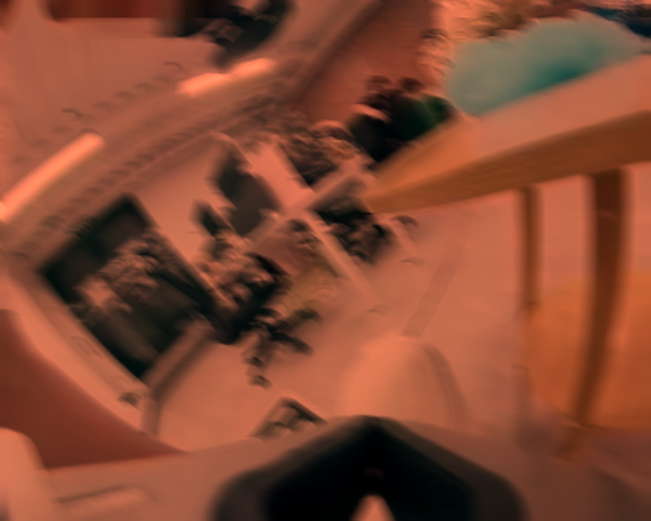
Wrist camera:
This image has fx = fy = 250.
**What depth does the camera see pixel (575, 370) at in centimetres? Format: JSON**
{"result_cm": 28.3}

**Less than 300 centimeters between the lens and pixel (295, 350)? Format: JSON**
{"result": true}

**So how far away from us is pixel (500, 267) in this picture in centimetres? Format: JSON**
{"result_cm": 104.0}

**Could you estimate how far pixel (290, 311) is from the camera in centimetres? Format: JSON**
{"result_cm": 238.5}

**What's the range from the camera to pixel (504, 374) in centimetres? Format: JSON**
{"result_cm": 62.4}

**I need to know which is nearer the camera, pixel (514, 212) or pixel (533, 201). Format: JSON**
{"result": "pixel (533, 201)"}

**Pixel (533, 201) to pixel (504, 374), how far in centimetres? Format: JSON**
{"result_cm": 57.7}

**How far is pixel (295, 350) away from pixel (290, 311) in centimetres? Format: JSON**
{"result_cm": 70.6}

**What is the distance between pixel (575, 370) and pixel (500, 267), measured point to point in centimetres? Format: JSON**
{"result_cm": 87.5}

